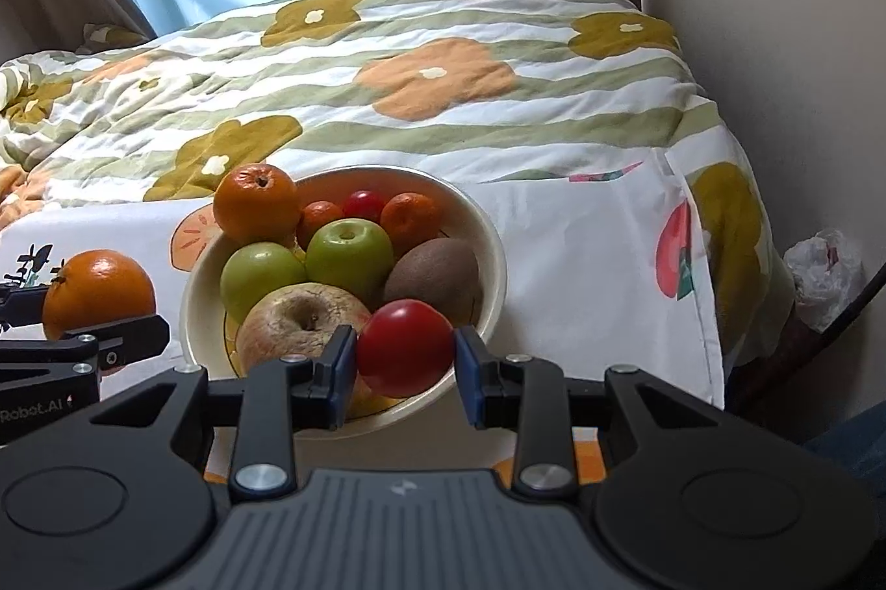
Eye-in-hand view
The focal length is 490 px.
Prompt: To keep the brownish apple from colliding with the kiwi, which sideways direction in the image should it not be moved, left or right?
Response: Right

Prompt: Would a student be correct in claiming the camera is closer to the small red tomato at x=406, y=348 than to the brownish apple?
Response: Yes

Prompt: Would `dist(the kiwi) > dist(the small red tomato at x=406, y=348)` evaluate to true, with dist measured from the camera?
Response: Yes

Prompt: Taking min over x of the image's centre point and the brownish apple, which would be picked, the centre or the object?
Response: The object

